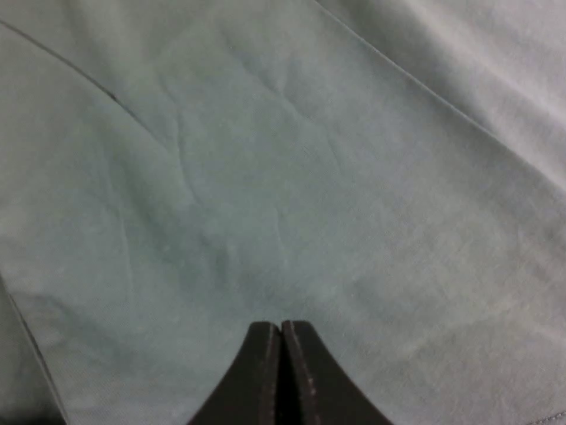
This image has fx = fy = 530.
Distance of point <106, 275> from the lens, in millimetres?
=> 219
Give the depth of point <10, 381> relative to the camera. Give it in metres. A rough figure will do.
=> 0.21
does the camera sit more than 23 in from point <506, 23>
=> No
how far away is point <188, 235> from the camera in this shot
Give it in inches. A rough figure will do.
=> 9
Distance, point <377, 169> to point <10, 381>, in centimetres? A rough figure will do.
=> 17
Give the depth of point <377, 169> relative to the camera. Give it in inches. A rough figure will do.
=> 9
